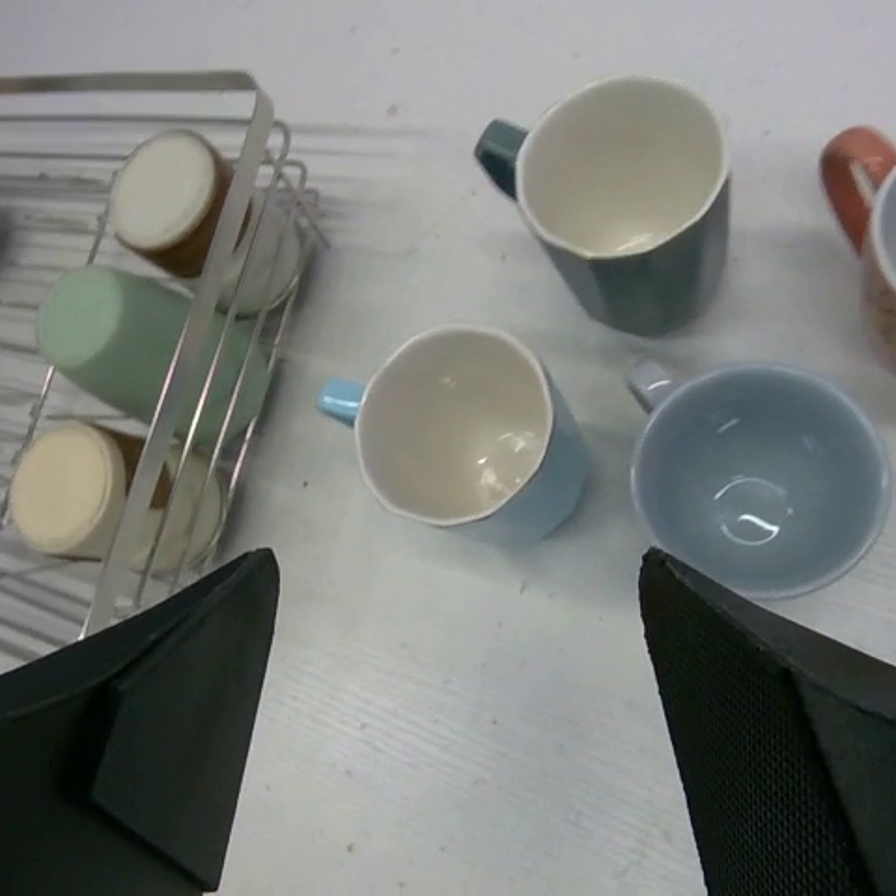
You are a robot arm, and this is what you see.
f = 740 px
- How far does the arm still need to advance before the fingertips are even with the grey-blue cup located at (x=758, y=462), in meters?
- 0.114 meters along the approach axis.
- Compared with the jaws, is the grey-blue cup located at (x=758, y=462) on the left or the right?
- Pretty sure it's right.
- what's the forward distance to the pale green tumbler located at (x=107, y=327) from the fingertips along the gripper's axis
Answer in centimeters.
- 17.7 centimeters along the approach axis.
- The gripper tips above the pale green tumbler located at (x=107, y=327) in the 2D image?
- No.
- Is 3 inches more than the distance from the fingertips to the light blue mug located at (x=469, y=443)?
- No
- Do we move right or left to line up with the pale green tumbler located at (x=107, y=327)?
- Left, that's it.
